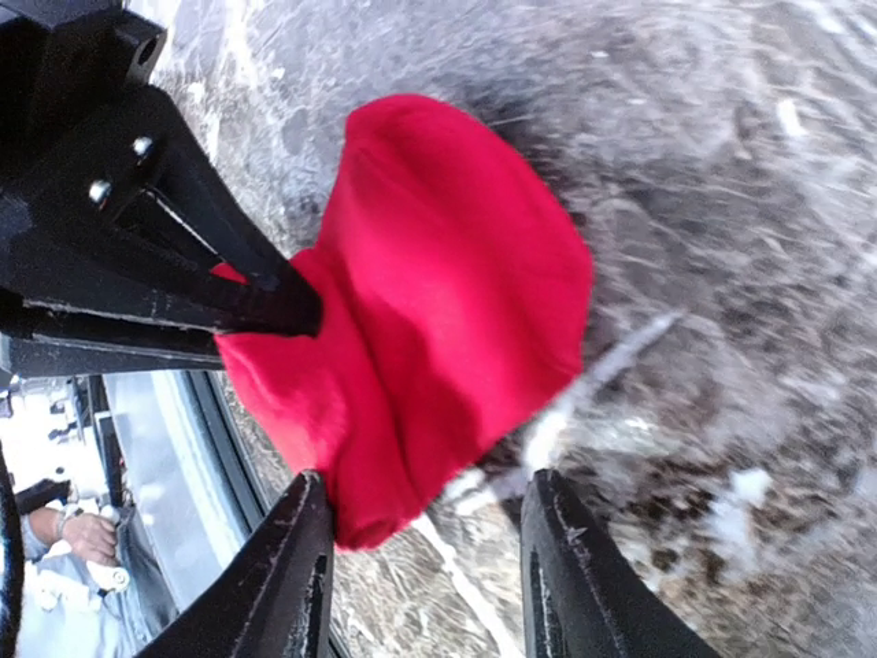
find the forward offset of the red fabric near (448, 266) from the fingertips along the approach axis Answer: 3 centimeters.
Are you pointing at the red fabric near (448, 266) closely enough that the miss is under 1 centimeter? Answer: Nope.
